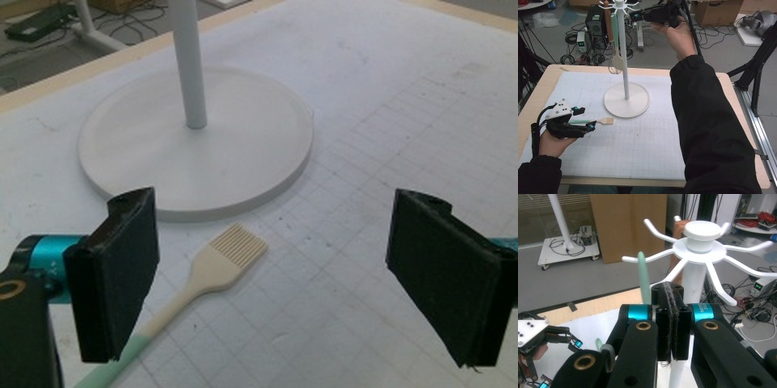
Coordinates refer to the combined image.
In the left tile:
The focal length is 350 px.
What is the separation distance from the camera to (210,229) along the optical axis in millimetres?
250

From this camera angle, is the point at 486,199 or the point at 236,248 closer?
the point at 236,248

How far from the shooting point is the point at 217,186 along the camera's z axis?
26.4 centimetres

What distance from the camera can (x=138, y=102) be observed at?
33.5 cm

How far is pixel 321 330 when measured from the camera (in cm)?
20.5

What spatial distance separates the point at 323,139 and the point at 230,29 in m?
0.25

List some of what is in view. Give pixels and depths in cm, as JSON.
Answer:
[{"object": "pastry brush", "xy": [216, 267], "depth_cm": 22.4}]

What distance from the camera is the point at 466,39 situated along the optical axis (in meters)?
0.47

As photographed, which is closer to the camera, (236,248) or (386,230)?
(236,248)

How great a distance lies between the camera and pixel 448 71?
41.0 centimetres

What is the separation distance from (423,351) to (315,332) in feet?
0.20

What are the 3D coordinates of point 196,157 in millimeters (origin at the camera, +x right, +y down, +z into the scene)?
(-51, -30, 285)

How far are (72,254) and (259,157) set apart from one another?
8.98 inches

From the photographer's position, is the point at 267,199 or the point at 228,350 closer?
the point at 228,350

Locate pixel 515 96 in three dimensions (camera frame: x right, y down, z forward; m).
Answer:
(0.266, -0.102, 0.378)

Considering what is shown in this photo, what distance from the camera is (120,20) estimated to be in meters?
1.98

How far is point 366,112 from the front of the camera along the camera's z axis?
1.156ft
